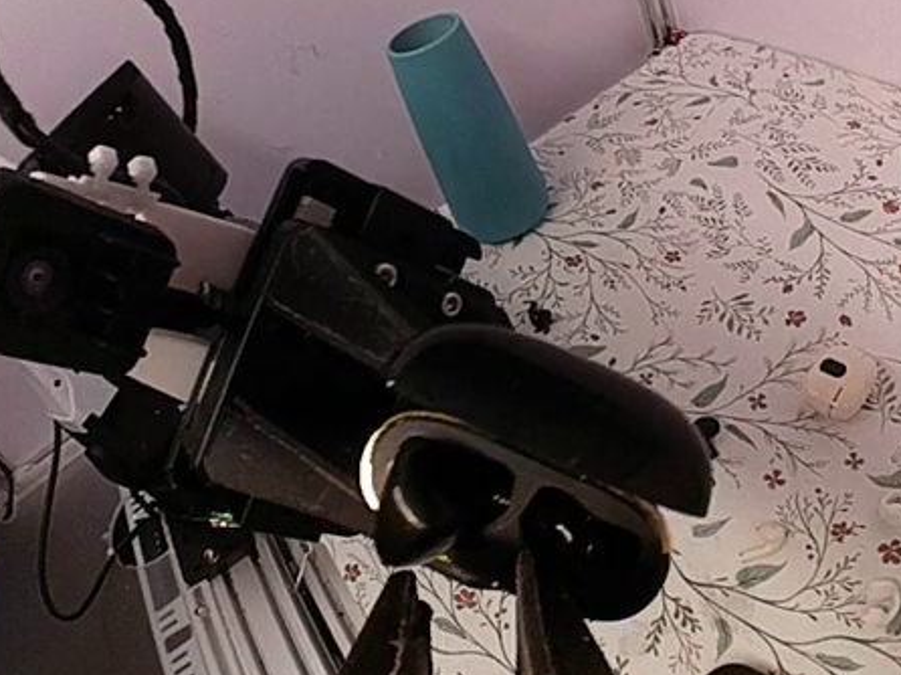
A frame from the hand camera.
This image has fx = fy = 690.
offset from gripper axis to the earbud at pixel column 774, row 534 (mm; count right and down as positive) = [192, 230]
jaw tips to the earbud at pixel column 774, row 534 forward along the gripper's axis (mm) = 193
